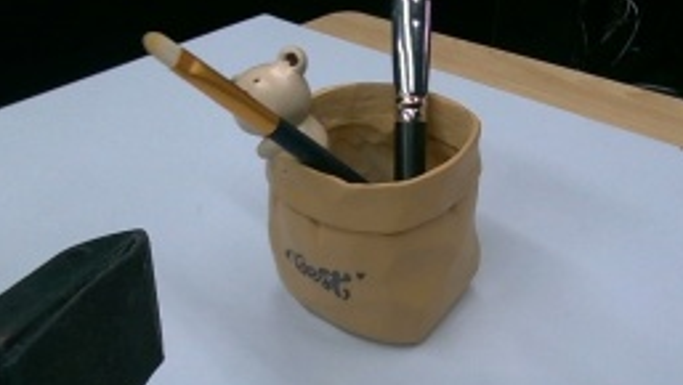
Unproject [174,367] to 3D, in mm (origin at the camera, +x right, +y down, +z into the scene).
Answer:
(-65, 69, 226)

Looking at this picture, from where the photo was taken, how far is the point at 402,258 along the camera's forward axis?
19.4 cm

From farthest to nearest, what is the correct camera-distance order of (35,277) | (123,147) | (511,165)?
(123,147), (511,165), (35,277)

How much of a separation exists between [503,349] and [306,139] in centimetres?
10.8

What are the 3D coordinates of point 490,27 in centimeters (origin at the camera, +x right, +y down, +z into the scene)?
(37.2, -40.7, 143.2)

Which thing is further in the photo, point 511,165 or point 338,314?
point 511,165

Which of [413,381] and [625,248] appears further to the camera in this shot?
[625,248]

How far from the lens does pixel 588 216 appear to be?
269mm

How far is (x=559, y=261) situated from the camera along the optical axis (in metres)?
0.247

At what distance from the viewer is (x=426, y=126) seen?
0.226 m

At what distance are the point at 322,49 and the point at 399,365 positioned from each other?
13.04 inches

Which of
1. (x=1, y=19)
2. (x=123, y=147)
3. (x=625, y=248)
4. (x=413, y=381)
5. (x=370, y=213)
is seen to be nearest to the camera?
(x=370, y=213)

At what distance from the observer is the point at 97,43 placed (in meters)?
0.801

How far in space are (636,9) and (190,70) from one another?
1847mm

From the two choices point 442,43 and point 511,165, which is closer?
point 511,165

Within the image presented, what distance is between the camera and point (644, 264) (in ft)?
0.780

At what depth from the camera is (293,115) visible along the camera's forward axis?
0.194 m

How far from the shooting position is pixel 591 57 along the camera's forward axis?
1714mm

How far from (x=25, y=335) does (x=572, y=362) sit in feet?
0.622

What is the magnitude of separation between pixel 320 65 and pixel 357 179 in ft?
0.908

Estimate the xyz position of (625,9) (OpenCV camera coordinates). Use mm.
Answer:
(845, -544, 1679)

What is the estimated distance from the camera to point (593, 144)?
32.0 centimetres

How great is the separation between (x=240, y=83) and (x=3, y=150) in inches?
10.76
